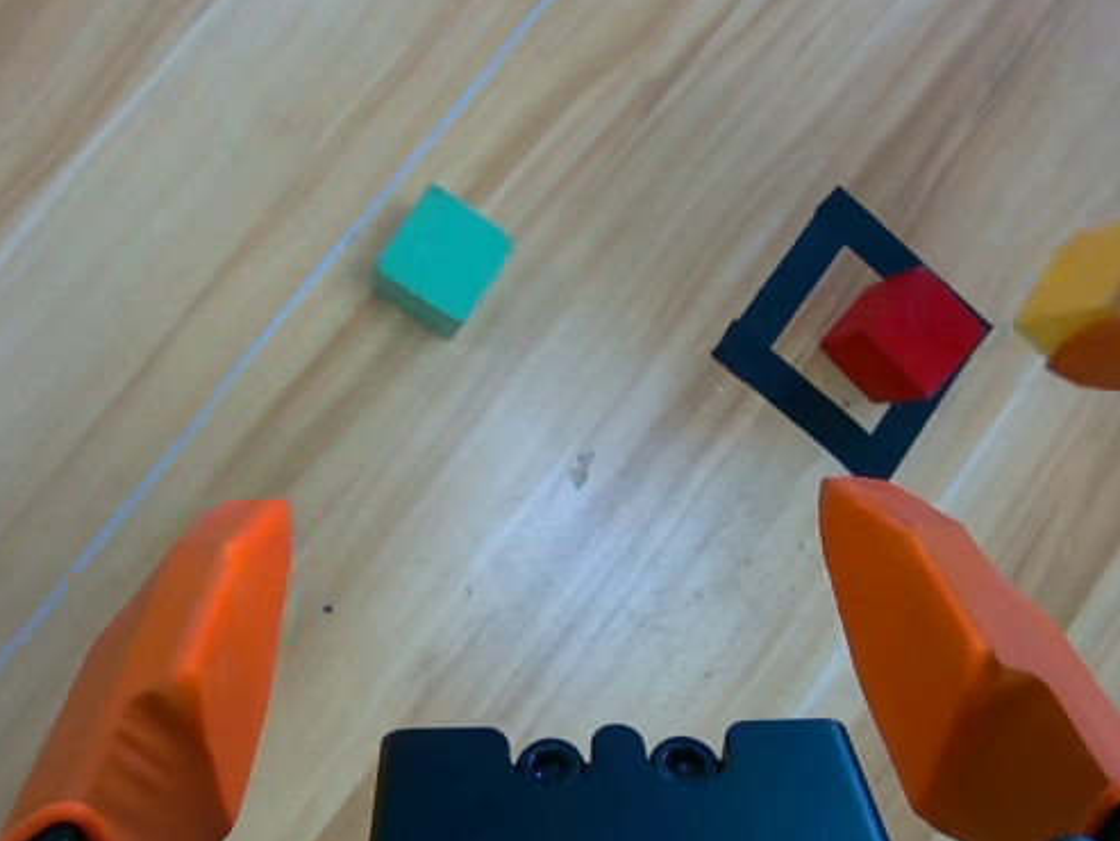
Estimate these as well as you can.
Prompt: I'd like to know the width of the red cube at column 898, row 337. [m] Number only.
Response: 0.055

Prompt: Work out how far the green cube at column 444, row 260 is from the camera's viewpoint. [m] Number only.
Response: 0.340

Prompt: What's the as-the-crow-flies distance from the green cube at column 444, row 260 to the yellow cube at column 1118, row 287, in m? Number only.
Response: 0.231

